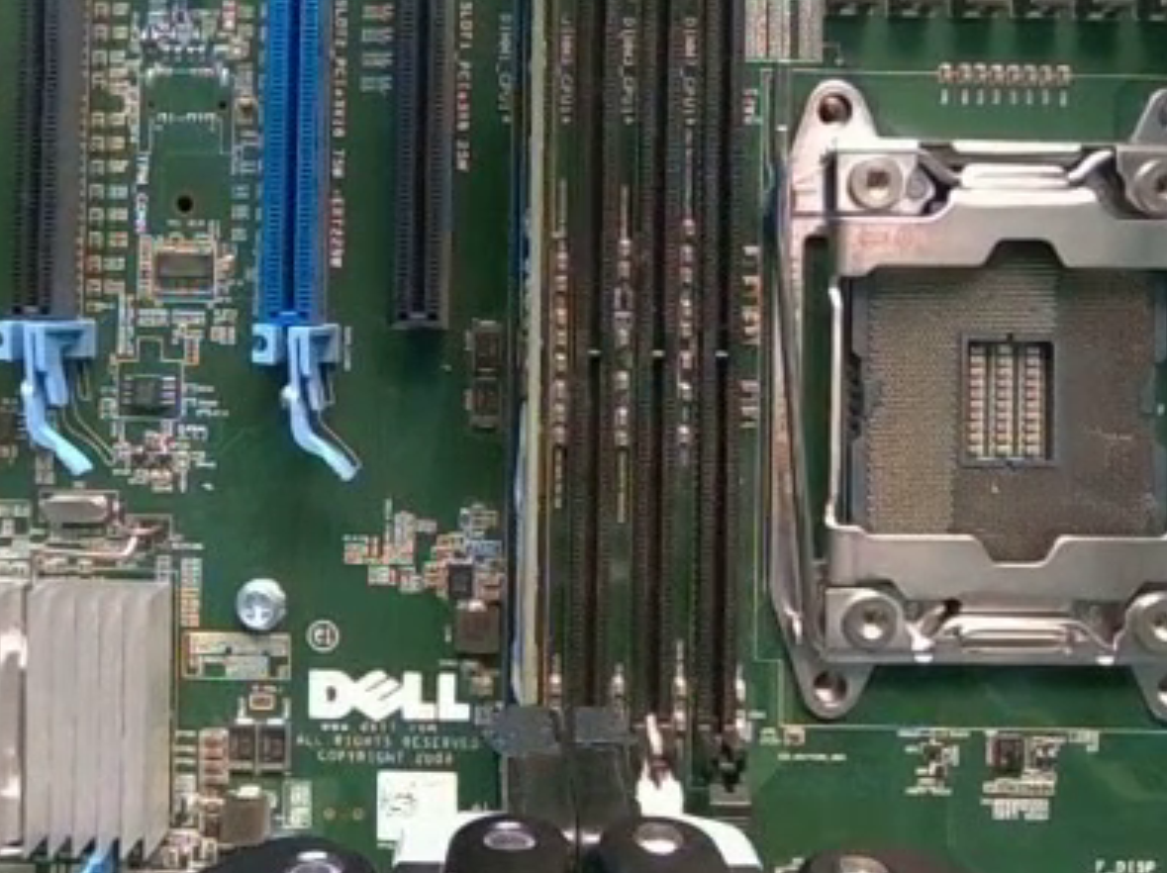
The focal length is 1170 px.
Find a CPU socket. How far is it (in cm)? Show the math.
Pixel: (1005, 440)
Opposite edges: (1010, 662), (1014, 142)
Size in pixels = sqrt((1014 - 1010)^2 + (662 - 142)^2) = 520 px
Physical size ≈ 8.4 cm
Depth = focal length * physical size / size in pixels = 1170 * 8.4 / 520 = 18.9 cm
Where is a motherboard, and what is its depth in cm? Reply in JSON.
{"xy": [399, 158], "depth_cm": 19.1}
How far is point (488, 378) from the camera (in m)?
0.194
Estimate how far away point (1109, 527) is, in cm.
18.9
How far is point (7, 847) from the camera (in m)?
0.187
